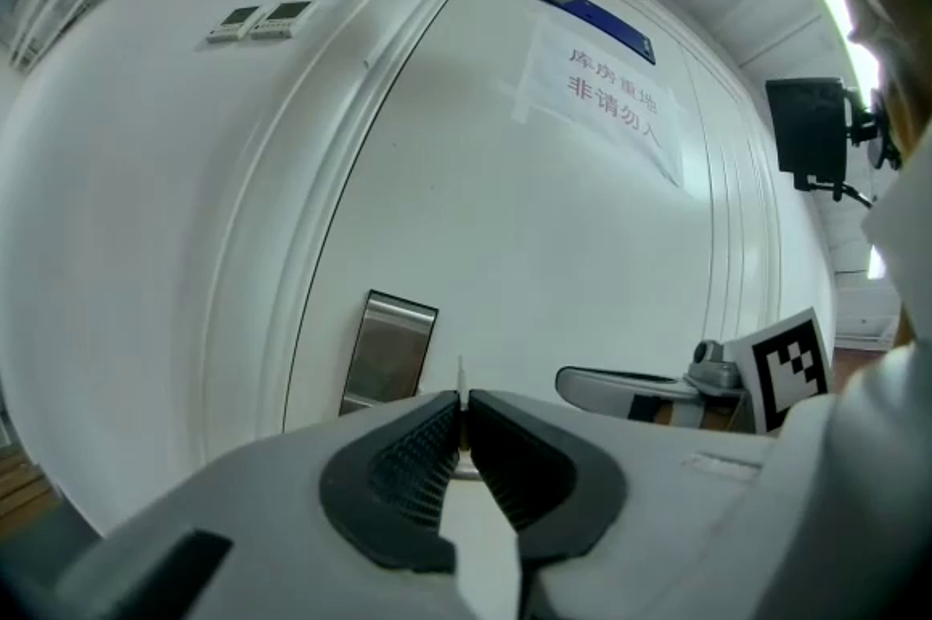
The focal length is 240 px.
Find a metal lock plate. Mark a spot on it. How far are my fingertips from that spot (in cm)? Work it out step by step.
Where the fingertips would meet: pixel (468, 391), depth ≈ 11.0 cm
Metal lock plate: pixel (388, 352), depth ≈ 22.0 cm
Forward = object depth − fingertip depth = 22.0 − 11.0 = 11.0 cm
Right of the fingertips ≈ -6.9 cm
Down from the fingertips ≈ 1.5 cm
Total distance = √(forward² + right² + down²) = √(11.0² + (-6.9)² + 1.5²) = 13.1 cm
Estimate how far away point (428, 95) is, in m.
0.250
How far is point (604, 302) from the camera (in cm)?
26.4
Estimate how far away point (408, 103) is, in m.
0.246
